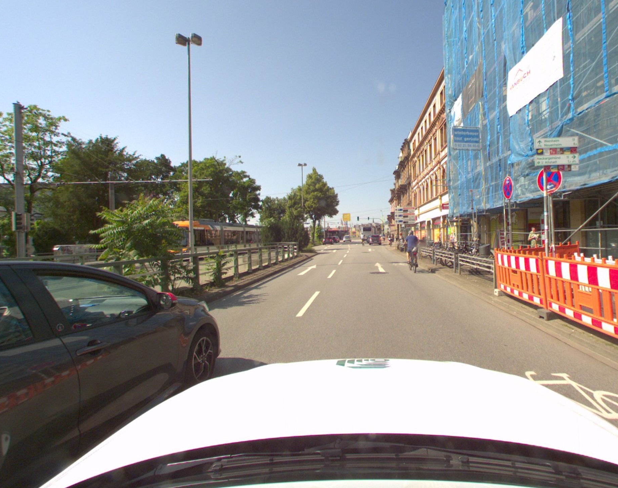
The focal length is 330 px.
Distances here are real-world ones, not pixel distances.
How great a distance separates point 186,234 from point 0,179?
163 ft

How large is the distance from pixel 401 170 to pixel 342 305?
56835 mm

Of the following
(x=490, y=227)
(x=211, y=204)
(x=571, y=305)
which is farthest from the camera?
(x=211, y=204)

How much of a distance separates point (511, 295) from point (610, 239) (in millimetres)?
5949

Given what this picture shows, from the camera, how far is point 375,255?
24222mm

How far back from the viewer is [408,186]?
51.9 metres

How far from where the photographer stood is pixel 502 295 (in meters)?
7.04

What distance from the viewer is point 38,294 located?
2.20m

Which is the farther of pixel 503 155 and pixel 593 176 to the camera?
pixel 503 155

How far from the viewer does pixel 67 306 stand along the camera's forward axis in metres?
2.34

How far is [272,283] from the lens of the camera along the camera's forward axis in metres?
12.4

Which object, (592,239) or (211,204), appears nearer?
(592,239)

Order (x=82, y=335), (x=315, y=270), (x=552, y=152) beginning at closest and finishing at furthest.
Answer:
(x=82, y=335)
(x=552, y=152)
(x=315, y=270)

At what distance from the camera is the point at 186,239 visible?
9520 mm

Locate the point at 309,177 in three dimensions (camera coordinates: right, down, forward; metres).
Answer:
(0.48, -11.86, 58.95)

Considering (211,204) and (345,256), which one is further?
(211,204)

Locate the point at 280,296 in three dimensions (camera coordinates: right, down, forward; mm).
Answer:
(-709, 1427, 9337)

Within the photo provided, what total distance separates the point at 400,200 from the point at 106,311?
65.2 meters

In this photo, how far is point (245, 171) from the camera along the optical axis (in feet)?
186

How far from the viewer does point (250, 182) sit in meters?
64.6

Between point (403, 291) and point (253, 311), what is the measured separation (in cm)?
390

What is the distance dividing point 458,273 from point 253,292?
7.14m

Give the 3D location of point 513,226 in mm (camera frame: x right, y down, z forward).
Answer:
(11049, -922, 16134)
